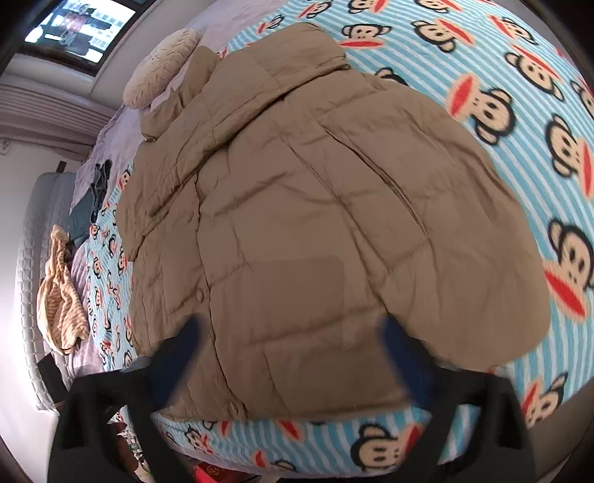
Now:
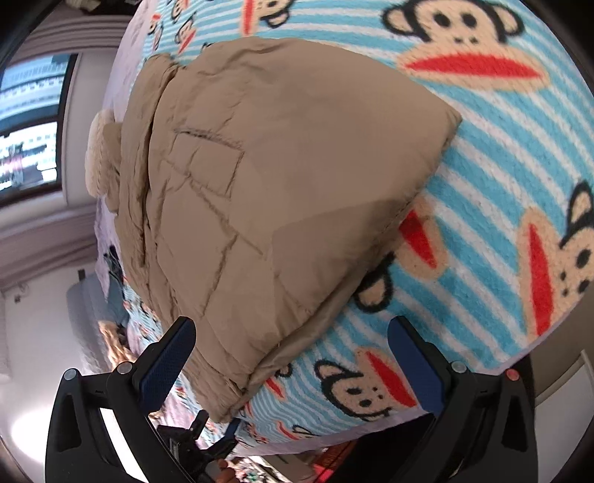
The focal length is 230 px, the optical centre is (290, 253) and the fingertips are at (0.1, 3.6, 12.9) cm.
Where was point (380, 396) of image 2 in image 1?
[395, 456]
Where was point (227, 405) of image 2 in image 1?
[199, 415]
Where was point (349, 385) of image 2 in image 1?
[379, 445]
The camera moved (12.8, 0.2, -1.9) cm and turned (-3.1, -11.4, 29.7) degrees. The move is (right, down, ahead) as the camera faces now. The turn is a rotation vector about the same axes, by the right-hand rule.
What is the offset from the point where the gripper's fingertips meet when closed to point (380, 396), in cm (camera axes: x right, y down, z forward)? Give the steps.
Same point in image 1: (395, 456)
Lens distortion: too large to triangulate
Estimated depth ≈ 11.9 cm
Right of the camera ≈ 5.8 cm
Down from the camera ≈ 9.2 cm
From the fingertips = (right, down, depth) - fingertips = (5.8, 9.2, 11.9) - (0.1, 3.6, 12.9) = (5.7, 5.6, -1.0) cm
Would the fingertips close on that exact spot? no
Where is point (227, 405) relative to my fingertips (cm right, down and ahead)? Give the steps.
Same point in image 1: (199, 415)
Lens distortion: too large to triangulate
Estimated depth ≈ 24.6 cm
Right of the camera ≈ -8.4 cm
Down from the camera ≈ 20.0 cm
From the fingertips = (right, down, depth) - fingertips = (-8.4, 20.0, 24.6) - (0.1, 3.6, 12.9) = (-8.5, 16.4, 11.7) cm
Would the fingertips close on that exact spot? no
